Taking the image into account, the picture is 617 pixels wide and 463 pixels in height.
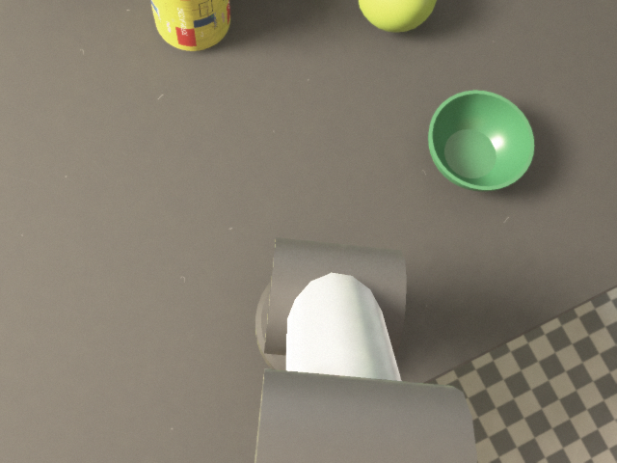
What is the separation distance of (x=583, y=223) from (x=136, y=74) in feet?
1.293

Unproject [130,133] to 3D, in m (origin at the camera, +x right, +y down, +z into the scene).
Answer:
(-0.146, -0.080, 0.583)

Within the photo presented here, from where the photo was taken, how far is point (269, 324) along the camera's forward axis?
1.330 ft

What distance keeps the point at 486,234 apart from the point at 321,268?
0.221 m

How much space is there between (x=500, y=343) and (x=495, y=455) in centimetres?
72.9

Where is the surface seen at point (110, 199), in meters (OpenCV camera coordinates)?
(-0.158, -0.026, 0.567)

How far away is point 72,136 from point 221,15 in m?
0.155

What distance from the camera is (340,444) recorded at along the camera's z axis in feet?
0.818

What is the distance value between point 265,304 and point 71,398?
15.9cm

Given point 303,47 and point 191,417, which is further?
point 303,47

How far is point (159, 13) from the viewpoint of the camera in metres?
0.565

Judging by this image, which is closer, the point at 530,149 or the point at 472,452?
the point at 472,452

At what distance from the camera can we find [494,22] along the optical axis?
63.9 centimetres

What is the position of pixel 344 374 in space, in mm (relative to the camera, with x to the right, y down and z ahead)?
(15, 60, 297)

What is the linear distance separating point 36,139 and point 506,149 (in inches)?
15.21

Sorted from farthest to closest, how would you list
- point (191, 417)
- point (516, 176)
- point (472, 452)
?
1. point (516, 176)
2. point (191, 417)
3. point (472, 452)

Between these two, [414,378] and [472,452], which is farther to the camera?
[414,378]

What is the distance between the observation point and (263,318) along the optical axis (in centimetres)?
51.5

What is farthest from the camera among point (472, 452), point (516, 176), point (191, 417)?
point (516, 176)

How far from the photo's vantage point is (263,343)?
0.511 m

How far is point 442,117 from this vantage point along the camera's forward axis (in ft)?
1.924

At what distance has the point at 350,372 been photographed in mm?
299

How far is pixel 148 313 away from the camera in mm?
544
